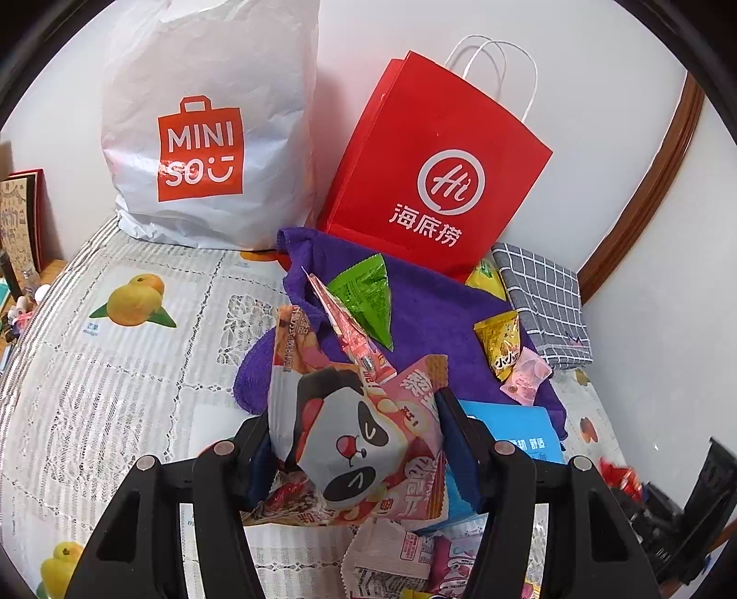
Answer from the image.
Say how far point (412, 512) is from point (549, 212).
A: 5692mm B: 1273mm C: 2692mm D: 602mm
D
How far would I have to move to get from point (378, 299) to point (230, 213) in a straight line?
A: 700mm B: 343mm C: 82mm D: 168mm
D
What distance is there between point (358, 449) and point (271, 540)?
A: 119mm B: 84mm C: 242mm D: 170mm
A
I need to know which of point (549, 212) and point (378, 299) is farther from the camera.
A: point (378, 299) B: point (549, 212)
B
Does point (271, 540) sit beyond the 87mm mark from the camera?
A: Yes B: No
A
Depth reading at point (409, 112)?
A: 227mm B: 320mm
A
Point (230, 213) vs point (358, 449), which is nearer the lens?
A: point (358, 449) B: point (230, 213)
A
